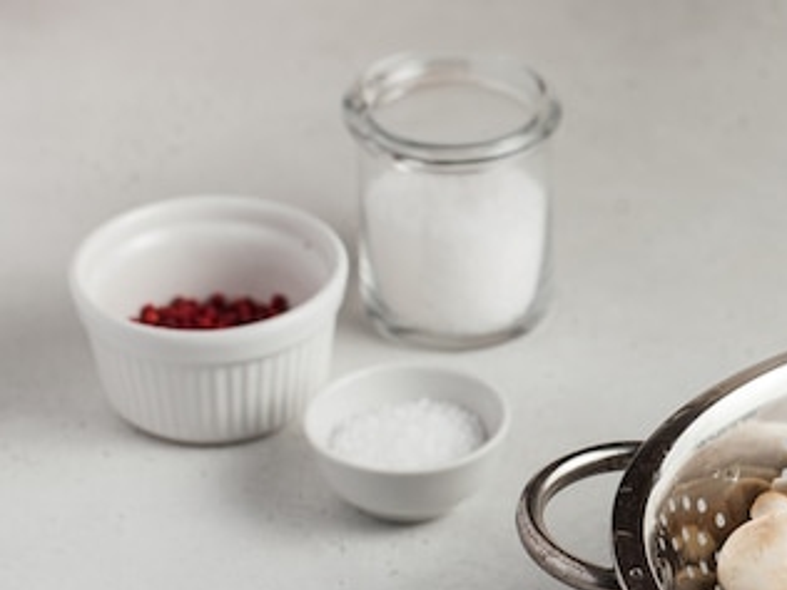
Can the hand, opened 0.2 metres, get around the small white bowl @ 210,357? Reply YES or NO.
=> YES
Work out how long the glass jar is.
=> about 0.105 metres
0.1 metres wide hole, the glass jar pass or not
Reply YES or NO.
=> YES
